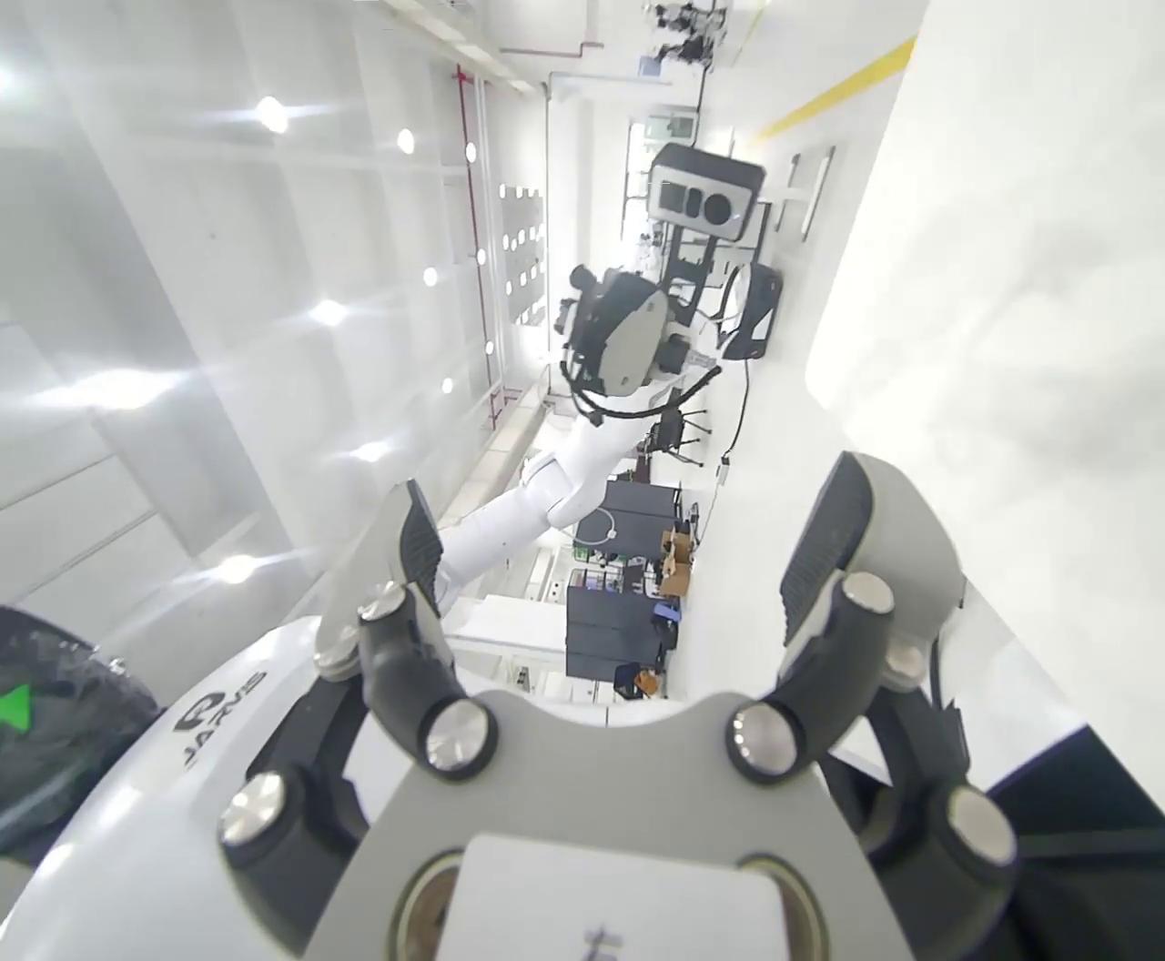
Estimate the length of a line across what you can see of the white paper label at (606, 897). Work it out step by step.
Physical size: about 3.6 cm
Edges: (453, 897), (779, 897)
Size in the image = 779 - 453 = 326 px
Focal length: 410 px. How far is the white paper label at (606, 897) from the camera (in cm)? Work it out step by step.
Distance from the camera = focal length * physical size / size in the image = 410 * 3.6 / 326 = 4.5 cm
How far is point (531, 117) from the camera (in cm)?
707.7
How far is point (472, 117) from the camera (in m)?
6.795
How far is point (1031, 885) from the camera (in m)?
0.438
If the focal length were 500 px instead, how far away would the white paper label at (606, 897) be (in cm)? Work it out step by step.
Distance from the camera = focal length * physical size / size in the image = 500 * 3.6 / 326 = 5.5 cm
